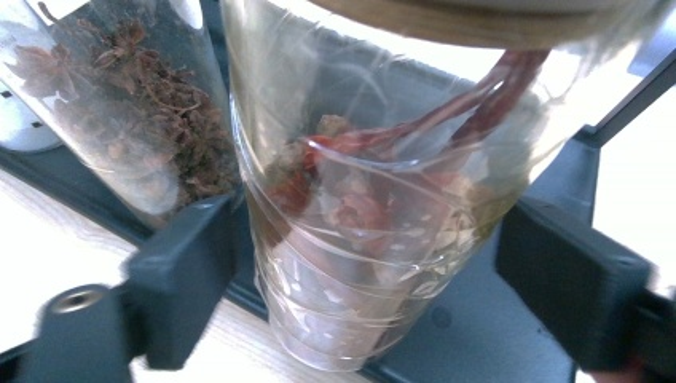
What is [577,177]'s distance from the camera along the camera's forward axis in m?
0.209

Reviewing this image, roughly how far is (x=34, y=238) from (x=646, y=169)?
1.225 feet

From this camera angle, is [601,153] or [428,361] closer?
[428,361]

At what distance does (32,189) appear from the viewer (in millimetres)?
201

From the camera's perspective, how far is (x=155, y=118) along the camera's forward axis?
0.442 ft

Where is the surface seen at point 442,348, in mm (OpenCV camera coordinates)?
(47, 71, 155)

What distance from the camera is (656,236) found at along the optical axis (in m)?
0.202

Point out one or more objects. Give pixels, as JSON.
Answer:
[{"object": "clear glass jar", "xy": [375, 198]}]

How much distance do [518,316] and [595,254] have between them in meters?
0.115

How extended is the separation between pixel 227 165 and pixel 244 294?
0.063 m

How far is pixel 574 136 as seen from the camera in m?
0.226

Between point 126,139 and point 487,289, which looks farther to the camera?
point 487,289

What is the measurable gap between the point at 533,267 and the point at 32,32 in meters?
0.152

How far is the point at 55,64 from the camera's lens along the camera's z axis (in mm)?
108

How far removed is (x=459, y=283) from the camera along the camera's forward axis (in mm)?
172

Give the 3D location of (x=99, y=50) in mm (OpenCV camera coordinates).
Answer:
(-79, -47, 114)

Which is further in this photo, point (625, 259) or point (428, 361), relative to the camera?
point (428, 361)

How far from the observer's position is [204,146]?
0.154 meters
